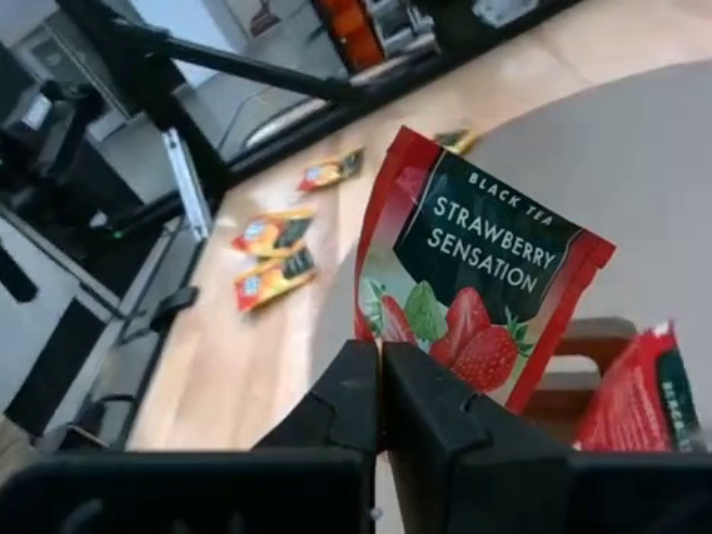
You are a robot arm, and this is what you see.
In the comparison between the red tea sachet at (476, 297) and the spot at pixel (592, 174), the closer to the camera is the red tea sachet at (476, 297).
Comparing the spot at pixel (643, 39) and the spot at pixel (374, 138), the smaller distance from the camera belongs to the spot at pixel (643, 39).
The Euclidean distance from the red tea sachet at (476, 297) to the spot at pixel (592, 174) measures 23.7 cm.
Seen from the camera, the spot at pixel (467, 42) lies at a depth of 55.7 cm.
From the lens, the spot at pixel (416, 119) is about 51.8 cm away.
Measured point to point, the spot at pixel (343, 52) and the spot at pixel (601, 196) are 242.5 cm apart.
